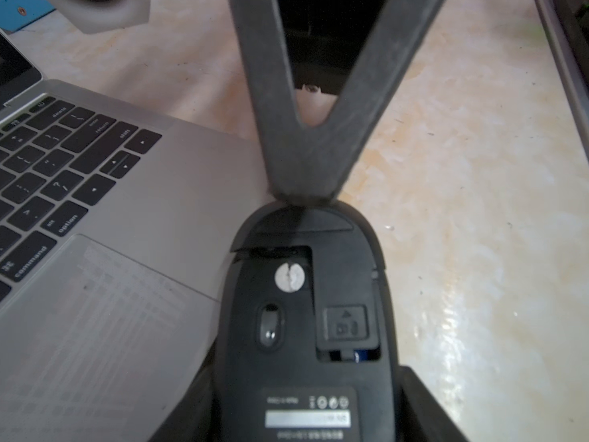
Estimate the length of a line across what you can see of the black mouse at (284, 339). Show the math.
Actual size ~ 5.7 cm
Edges: (216, 341), (395, 336)
Size in the image = sqrt((395 - 216)**2 + (341 - 336)**2) = 179 px
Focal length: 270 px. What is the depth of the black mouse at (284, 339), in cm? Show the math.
Distance = focal length * actual size / size in the image = 270 * 5.7 / 179 = 8.6 cm
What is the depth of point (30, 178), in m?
0.15
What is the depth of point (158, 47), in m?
0.23
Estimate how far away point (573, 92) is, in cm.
18.8
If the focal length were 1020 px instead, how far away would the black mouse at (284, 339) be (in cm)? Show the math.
Distance = focal length * actual size / size in the image = 1020 * 5.7 / 179 = 32.5 cm
